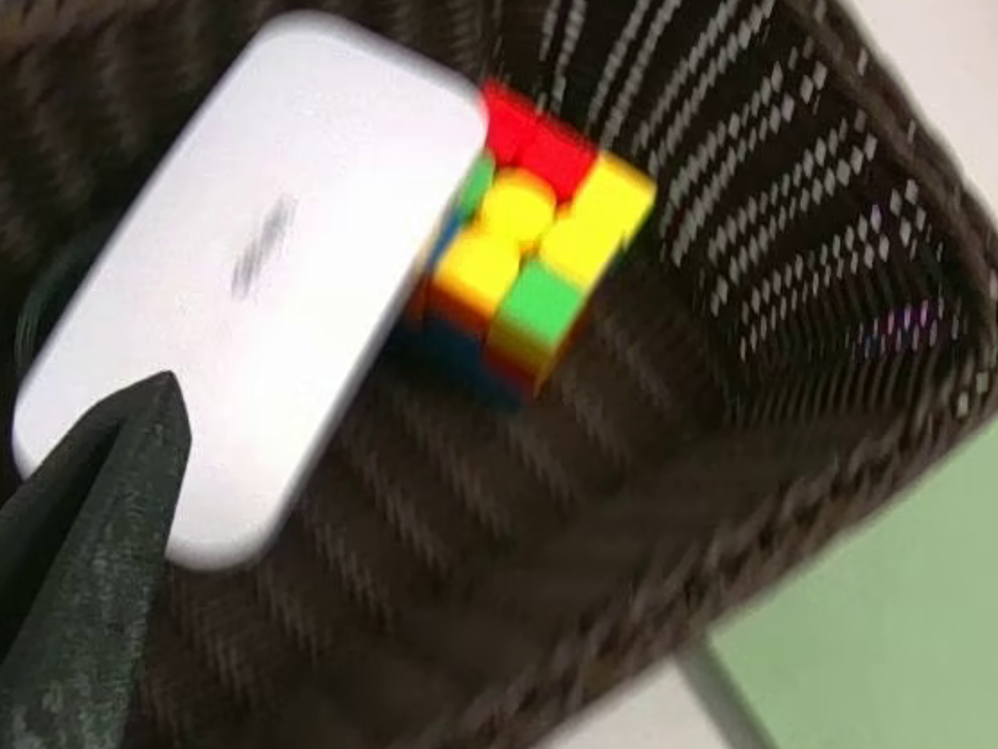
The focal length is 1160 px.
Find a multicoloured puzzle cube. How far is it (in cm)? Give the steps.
Location: (555, 200)
Edges: (437, 362), (576, 136)
Size in the image = sqrt((576 - 437)^2 + (362 - 136)^2) = 265 px
Actual size: about 7.4 cm
Depth = focal length * actual size / size in the image = 1160 * 7.4 / 265 = 32.4 cm
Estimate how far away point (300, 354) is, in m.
0.262
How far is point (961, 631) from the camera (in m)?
0.368
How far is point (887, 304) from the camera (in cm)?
30.7
